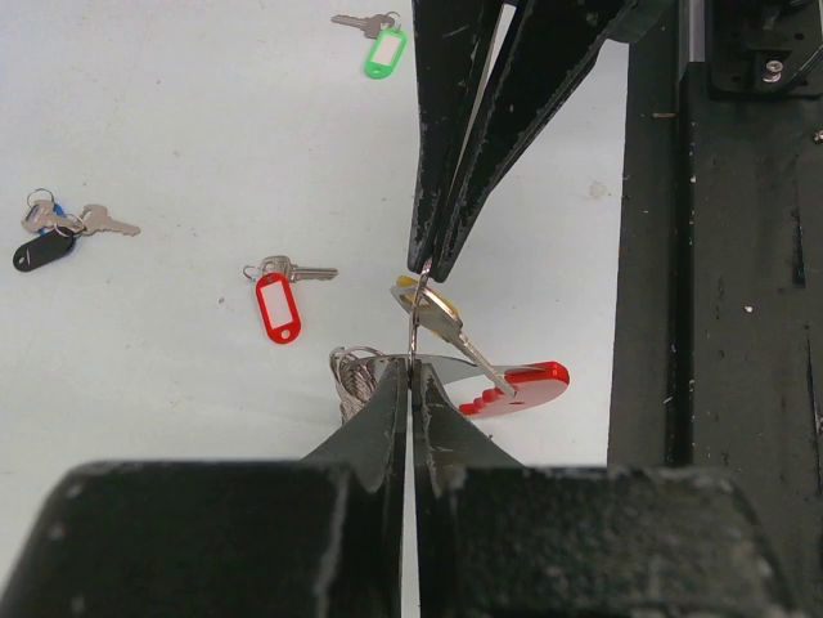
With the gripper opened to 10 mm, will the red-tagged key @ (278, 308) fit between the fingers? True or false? false
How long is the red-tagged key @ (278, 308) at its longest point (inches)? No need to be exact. 2 in
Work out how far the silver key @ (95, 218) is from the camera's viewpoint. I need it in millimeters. 364 mm
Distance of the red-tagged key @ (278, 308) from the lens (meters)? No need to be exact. 0.32 m
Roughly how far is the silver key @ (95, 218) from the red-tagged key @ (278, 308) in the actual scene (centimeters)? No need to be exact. 17 cm
